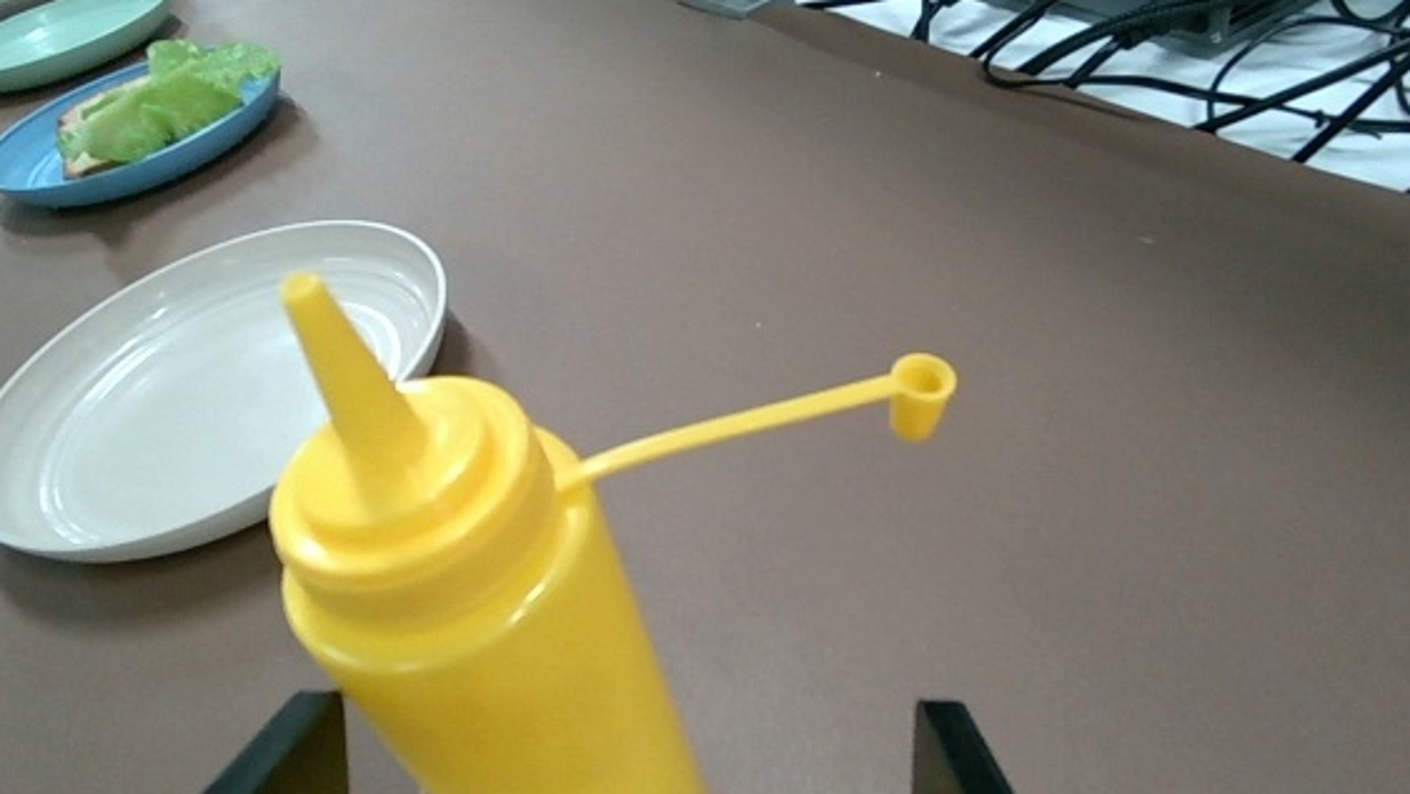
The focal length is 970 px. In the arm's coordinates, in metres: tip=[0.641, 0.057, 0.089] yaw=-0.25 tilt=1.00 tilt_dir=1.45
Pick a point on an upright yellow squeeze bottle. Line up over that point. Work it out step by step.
Upright yellow squeeze bottle: pixel (509, 692)
Where the gripper would land: (638, 720)
Gap right in the picture ~ -0.010 m
Gap up in the picture ~ -0.013 m (as if seen from straight overhead; perspective puts the point's pixel above the landing spot)
Picture right, in the arm's axes = (cos(yaw), sin(yaw)) = (cos(-0.25), sin(-0.25)) = (0.969, -0.247)
Picture up, in the arm's axes = (-sin(yaw), cos(yaw)) = (0.247, 0.969)
Move = gap right * picture right + gap up * picture up = -0.010 * (0.969, -0.247) + (-0.013) * (0.247, 0.969) = (-0.013, -0.010) m
New position = tip + move = (0.641, 0.057) + (-0.013, -0.010) = (0.628, 0.047) m
Length of the move = sqrt((-0.013)**2 + (-0.010)**2) = 0.016 m
Lined up already (within 0.02 m)? 0.016 < 0.02, so yes
